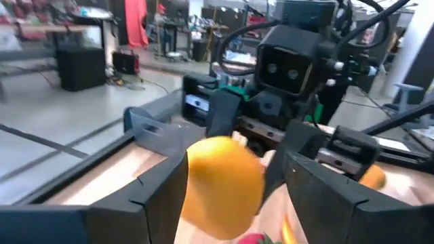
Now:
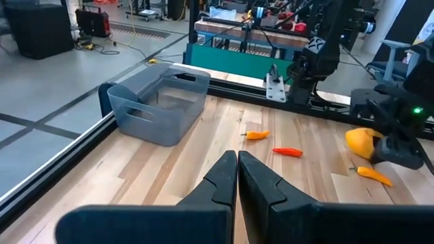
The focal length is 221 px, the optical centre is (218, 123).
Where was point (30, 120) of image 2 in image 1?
[60, 143]
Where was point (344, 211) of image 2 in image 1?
on the gripper
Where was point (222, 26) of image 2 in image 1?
[237, 67]
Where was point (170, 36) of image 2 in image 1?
hidden
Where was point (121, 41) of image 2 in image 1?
[148, 78]
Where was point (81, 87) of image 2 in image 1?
[107, 117]
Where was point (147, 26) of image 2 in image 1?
[172, 66]
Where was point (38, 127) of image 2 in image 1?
[66, 150]
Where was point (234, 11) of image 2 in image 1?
[248, 54]
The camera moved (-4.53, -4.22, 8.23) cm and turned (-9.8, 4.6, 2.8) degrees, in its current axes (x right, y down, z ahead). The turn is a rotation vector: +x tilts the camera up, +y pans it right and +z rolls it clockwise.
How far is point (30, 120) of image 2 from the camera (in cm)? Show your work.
Match in image 1: (60, 143)
Lens distortion: small
Corrected for the turn = (60, 143) rotated by (9.8, -4.6, -2.8) degrees = (33, 114)
Shift in y = 114 - 120 = -6 px, too small to triangulate
Estimated depth ~ 177.7 cm
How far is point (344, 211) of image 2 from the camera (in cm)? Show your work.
Match in image 1: it moves with the camera, so can't triangulate
Estimated depth ~ 3.5 cm
